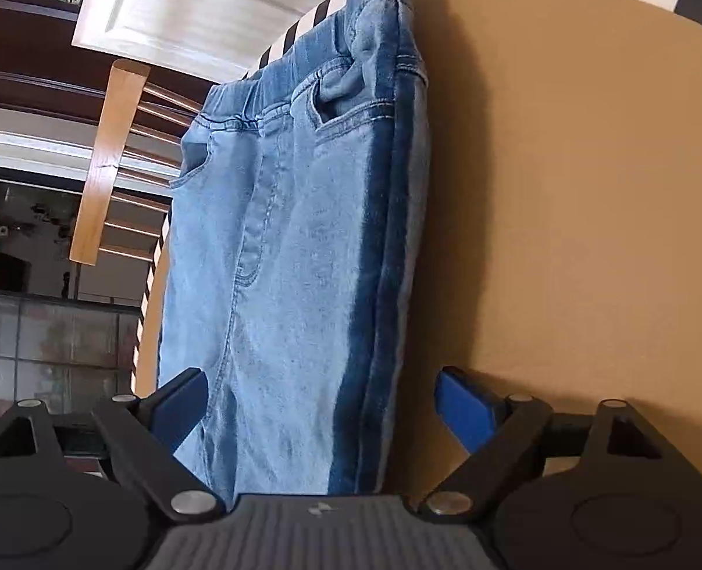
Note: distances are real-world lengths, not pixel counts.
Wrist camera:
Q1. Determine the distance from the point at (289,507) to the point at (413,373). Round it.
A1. About 4 inches apart.

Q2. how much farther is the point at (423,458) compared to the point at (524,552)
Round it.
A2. by 4 inches

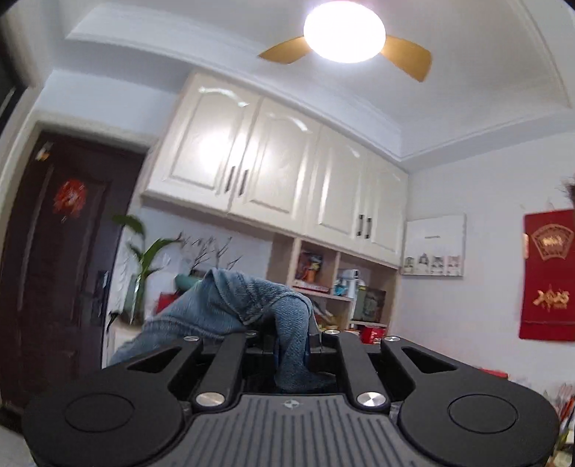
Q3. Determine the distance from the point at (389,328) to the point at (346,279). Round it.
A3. About 20 inches apart.

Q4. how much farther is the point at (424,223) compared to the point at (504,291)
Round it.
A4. by 25 inches

